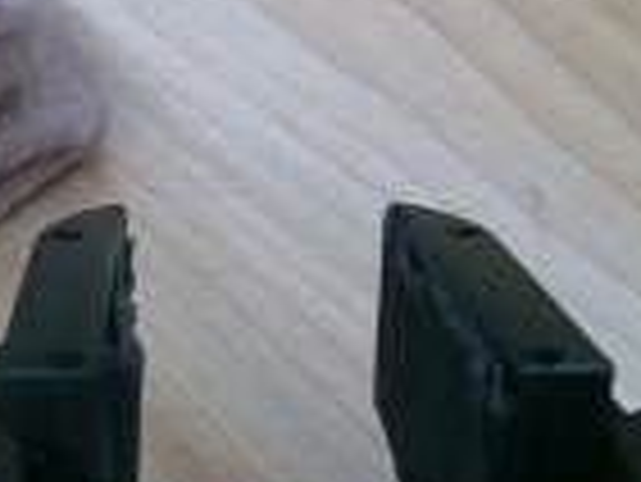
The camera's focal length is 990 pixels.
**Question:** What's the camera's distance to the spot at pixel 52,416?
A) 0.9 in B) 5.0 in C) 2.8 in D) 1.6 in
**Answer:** C

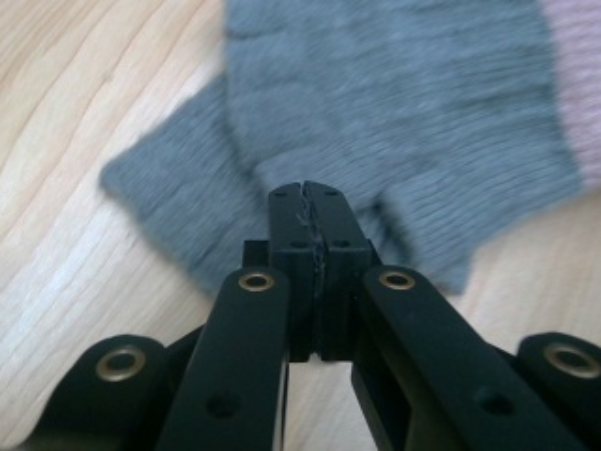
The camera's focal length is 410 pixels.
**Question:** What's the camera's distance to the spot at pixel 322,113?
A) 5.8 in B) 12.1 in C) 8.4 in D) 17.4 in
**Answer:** A

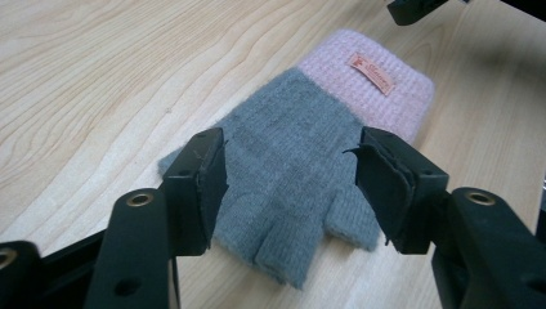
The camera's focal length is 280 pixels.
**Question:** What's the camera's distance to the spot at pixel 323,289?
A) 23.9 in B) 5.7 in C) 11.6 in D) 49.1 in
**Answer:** B

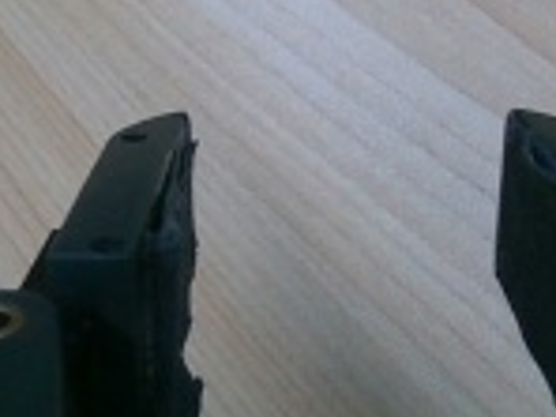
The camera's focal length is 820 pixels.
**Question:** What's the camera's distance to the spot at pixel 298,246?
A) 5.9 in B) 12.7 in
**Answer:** A

